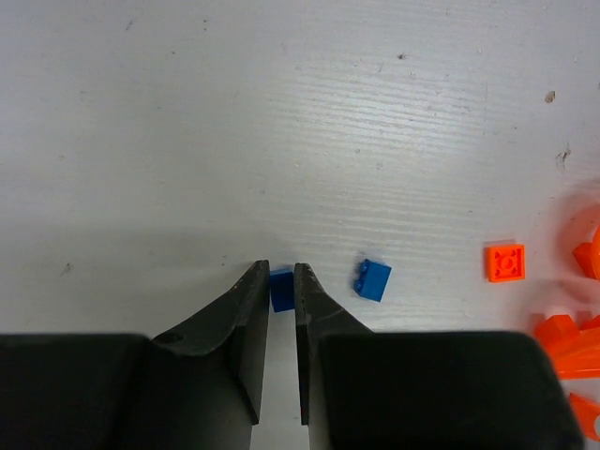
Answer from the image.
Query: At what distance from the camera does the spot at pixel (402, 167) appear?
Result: Roughly 15.8 cm
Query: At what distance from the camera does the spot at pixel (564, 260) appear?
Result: Roughly 17.0 cm
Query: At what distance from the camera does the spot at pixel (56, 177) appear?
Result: Roughly 14.4 cm
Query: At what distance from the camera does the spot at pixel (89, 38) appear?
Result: Roughly 14.0 cm
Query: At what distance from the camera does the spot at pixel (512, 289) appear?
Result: Roughly 16.9 cm
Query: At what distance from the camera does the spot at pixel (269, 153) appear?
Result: Roughly 15.2 cm
